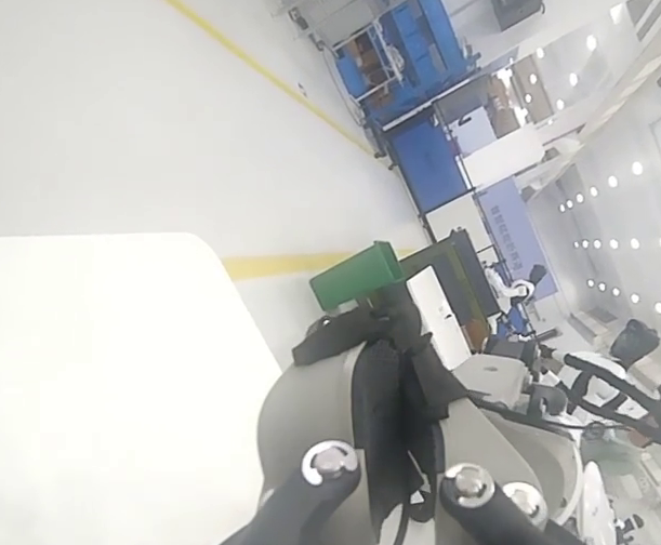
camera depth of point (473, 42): 18.1 ft
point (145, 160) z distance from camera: 6.8 ft
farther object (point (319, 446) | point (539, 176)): point (539, 176)
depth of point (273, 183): 10.2 ft
